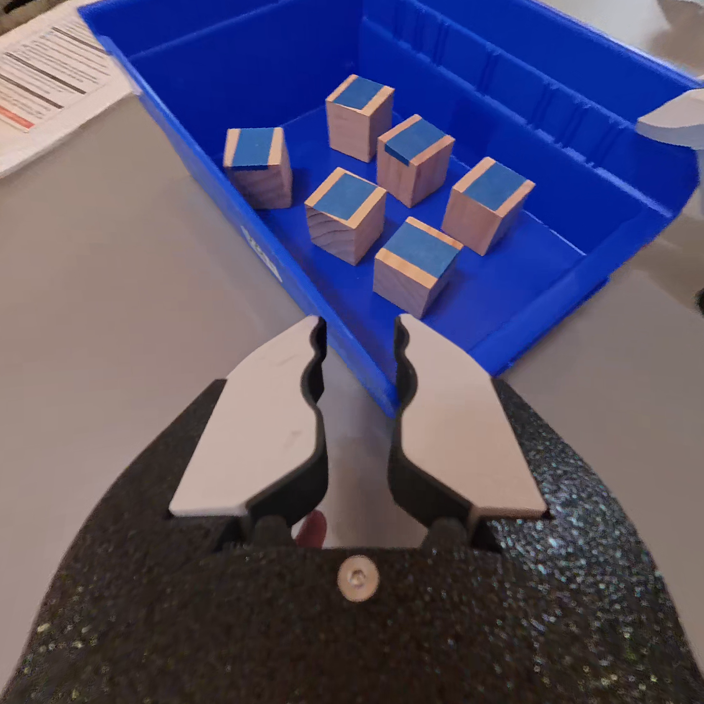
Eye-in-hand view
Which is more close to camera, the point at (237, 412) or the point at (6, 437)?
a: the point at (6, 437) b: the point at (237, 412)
b
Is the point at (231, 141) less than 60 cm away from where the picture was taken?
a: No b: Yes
b
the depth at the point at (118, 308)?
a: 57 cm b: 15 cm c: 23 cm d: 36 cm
c
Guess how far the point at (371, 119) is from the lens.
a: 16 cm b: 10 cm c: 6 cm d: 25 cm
d
